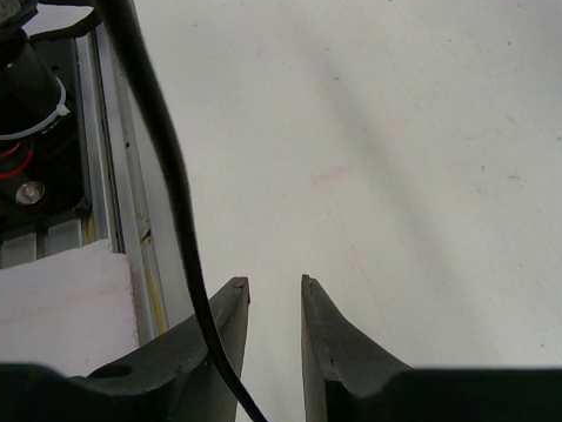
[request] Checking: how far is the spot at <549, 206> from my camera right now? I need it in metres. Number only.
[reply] 0.265
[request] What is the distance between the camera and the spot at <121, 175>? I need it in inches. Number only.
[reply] 13.2
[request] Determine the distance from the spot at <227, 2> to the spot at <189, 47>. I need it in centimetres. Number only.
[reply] 6.3
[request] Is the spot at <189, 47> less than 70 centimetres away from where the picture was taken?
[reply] yes
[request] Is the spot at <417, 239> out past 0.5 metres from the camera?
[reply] no
